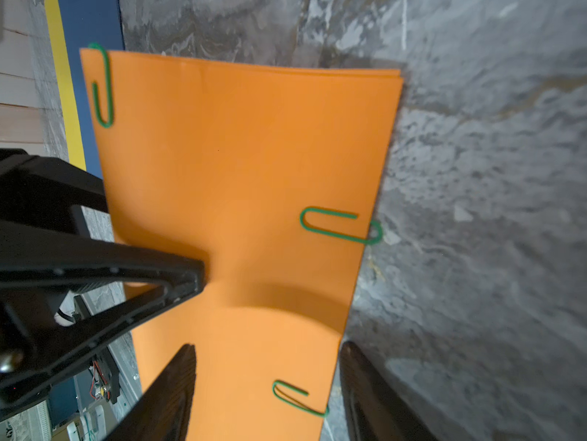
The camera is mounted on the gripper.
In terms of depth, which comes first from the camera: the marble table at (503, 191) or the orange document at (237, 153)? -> marble table
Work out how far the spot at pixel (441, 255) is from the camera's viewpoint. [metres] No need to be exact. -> 0.08
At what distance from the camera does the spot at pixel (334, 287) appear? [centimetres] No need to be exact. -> 9
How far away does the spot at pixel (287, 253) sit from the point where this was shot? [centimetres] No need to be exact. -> 10
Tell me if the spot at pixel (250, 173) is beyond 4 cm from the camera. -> Yes.
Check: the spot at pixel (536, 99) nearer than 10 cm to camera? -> Yes.
